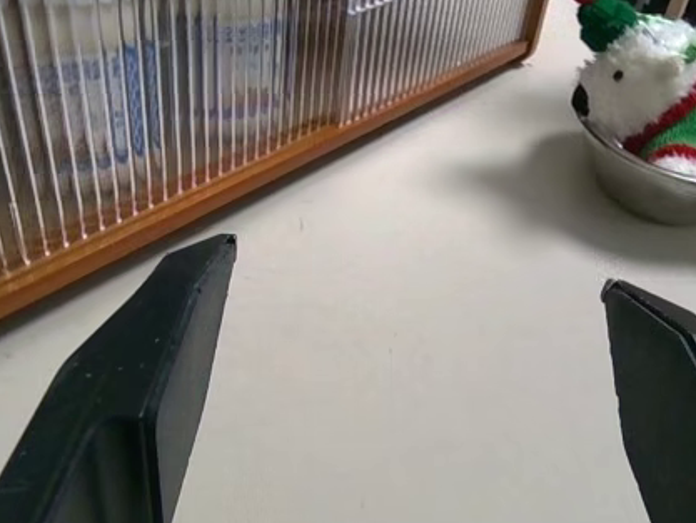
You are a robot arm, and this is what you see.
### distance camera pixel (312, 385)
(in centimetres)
around 25.5 cm

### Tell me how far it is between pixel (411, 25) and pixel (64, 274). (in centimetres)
around 23.5 cm

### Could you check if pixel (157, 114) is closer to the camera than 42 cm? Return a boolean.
true

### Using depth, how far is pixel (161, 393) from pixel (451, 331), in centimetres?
around 22.0 cm

